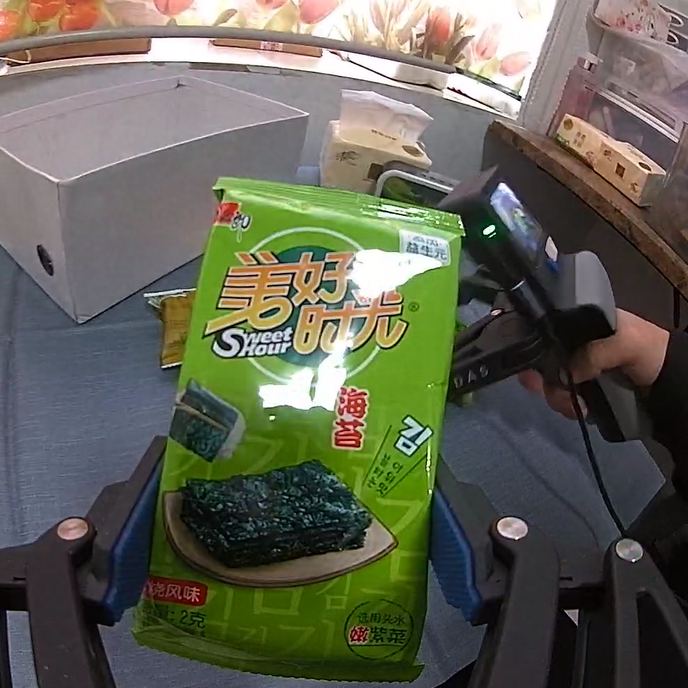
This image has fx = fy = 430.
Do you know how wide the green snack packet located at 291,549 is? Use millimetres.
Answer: Maybe 64 mm.
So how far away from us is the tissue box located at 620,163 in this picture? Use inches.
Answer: 23.4 in, roughly.
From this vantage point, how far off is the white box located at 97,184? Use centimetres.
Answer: The camera is 24.6 cm from the white box located at 97,184.
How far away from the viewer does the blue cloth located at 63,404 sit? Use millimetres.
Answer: Somewhere near 253 mm.
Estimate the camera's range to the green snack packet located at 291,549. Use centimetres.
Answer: Roughly 8.9 cm from the viewpoint.
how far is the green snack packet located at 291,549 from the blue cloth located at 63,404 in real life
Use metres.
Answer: It comes to 0.224 m.
